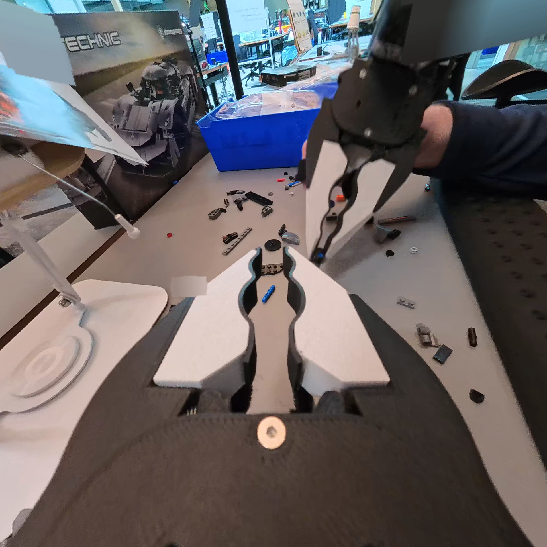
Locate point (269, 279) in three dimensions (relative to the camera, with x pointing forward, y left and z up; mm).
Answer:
(281, 5, -7)

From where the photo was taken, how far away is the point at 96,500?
4.0 centimetres

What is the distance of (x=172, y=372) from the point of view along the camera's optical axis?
65 millimetres

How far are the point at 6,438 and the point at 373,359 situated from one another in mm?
308

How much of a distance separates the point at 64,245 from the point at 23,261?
63mm

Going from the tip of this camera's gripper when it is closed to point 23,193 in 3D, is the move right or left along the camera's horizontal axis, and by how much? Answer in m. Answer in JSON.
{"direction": "left", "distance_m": 0.187}

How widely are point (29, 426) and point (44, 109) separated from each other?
0.265m

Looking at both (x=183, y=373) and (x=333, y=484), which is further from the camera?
(x=183, y=373)

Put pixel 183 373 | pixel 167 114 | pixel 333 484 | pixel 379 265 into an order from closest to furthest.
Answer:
pixel 333 484
pixel 183 373
pixel 379 265
pixel 167 114

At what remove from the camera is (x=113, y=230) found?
0.420m

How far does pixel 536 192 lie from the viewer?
27.2cm

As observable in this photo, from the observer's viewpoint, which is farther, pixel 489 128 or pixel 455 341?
pixel 489 128

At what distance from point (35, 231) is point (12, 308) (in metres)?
2.489

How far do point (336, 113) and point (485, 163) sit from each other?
0.220 metres

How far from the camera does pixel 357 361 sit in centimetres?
6.8

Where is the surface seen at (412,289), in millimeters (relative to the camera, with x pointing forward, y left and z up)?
(241, -146, -17)

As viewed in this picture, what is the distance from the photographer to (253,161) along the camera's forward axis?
494 mm

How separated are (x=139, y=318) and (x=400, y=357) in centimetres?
27.7

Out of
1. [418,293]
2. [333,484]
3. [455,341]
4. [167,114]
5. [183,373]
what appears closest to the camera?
[333,484]

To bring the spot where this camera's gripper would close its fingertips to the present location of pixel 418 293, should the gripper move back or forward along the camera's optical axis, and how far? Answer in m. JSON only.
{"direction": "forward", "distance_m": 0.085}

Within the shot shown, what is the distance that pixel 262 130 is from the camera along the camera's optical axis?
1.441 feet

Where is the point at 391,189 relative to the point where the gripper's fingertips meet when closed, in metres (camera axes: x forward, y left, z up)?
(0.044, -0.100, 0.056)

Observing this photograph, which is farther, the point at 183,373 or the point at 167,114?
the point at 167,114

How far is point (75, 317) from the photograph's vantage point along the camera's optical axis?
0.897ft

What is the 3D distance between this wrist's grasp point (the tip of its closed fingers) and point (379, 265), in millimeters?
172

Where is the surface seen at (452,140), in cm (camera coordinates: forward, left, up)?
(26.6, -20.8, 15.5)

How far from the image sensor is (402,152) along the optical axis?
0.189m
